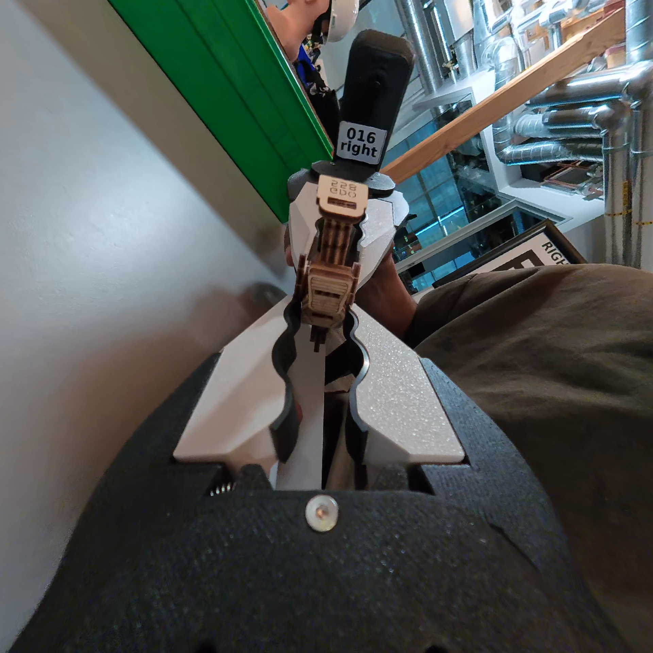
Prompt: In terms of distance to the camera, which is greater: the wooden model located at 330,279 or the surface at 420,76?
Response: The surface at 420,76

Prompt: the surface at 529,438 vs the surface at 302,123, which is further away
Response: The surface at 302,123

Prompt: Depth estimate for the surface at 584,66, please.
Response: 89.3 in

Prompt: Give the 3D distance separating the wooden model located at 330,279 and the surface at 375,246.
Response: 2.7 in

Prompt: Less than 10 in from the camera: is that where the surface at 112,185 is?
Response: Yes

Prompt: Depth of the surface at 375,246 from the viewer?
Response: 6.5 in

Prompt: If I'm looking through this camera, how far away is the surface at 273,277?
Response: 11.2 in

